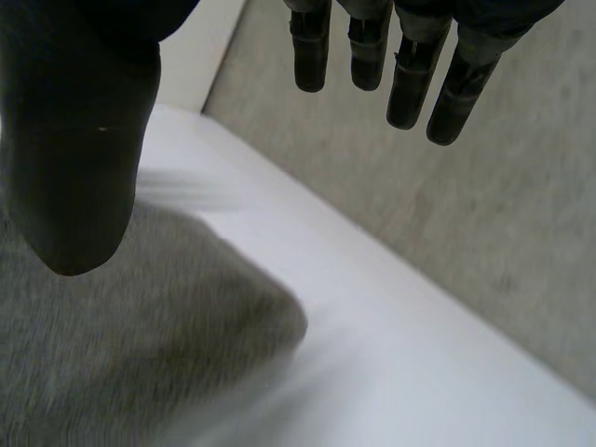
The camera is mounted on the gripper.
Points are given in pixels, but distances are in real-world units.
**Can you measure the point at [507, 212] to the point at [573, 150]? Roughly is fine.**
Approximately 12 cm

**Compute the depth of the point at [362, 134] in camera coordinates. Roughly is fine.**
Approximately 72 cm

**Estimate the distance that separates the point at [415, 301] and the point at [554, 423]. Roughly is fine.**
Approximately 21 cm

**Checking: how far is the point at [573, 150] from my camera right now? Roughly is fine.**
Approximately 53 cm

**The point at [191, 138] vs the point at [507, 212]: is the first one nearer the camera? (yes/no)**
No

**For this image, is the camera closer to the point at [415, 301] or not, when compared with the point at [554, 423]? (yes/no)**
No

